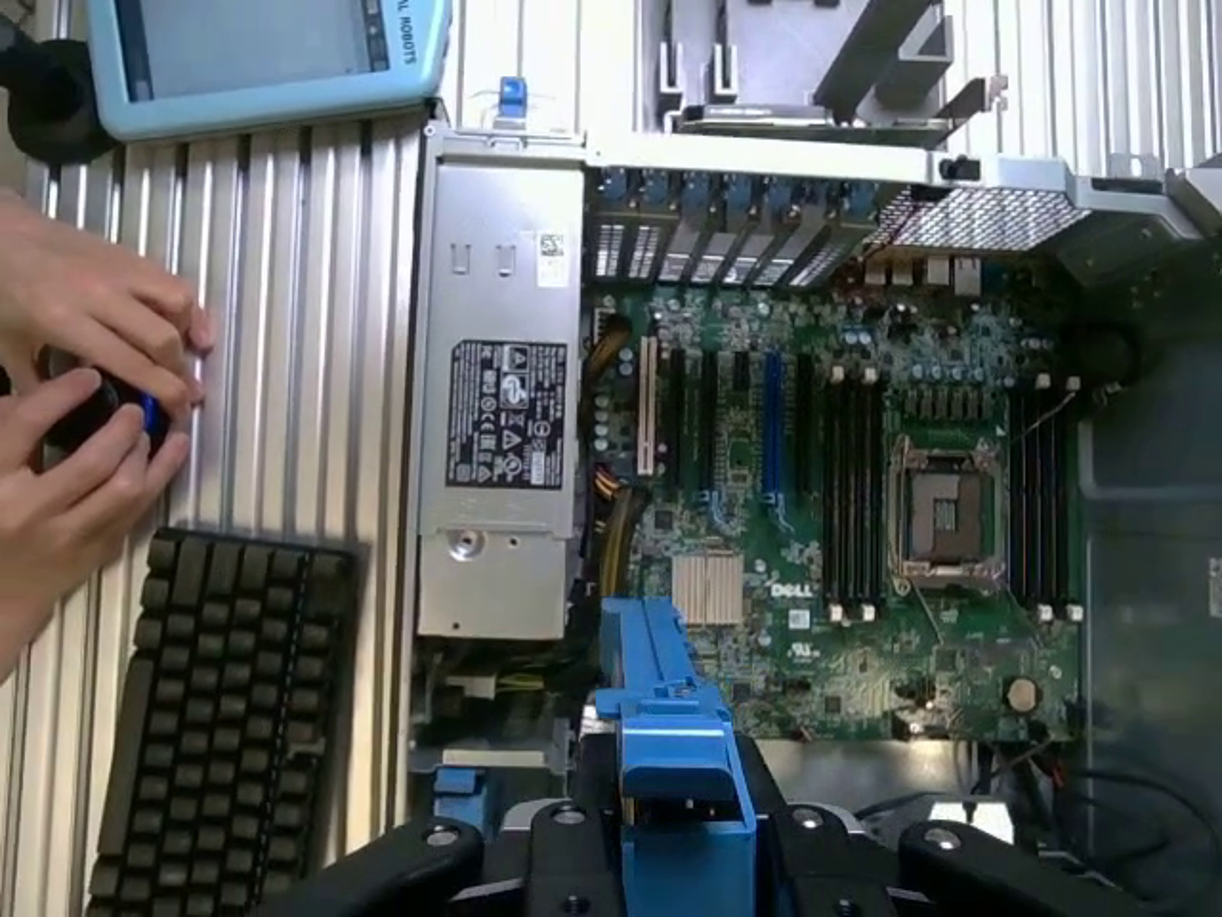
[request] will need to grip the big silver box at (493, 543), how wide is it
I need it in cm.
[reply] It's about 7.1 centimeters across.
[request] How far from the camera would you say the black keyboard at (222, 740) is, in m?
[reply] I'd estimate 0.445 meters.
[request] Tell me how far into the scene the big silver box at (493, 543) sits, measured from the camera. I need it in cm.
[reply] Estimated at 32.8 centimeters.
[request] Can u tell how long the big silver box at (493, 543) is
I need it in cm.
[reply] I'd say 22.0 centimeters.
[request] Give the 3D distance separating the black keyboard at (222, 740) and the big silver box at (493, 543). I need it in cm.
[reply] Looks like 25.2 centimeters.
